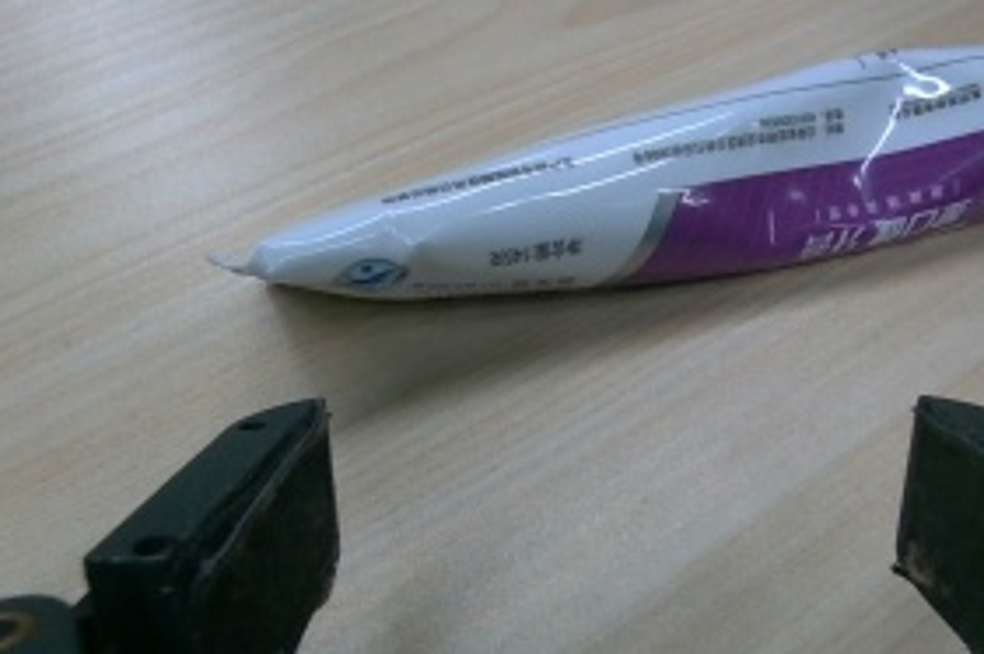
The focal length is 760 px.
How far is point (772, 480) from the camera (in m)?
0.134
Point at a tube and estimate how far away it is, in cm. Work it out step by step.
Location: (747, 173)
Opposite edges: (706, 99), (748, 272)
Size in pixels = √((748 - 706)² + (272 - 99)²) = 178 px
True size ≈ 3.4 cm
Distance = focal length × true size / size in pixels = 760 × 3.4 / 178 = 14.5 cm
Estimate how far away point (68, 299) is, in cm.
15.3
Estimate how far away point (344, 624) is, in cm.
12.0
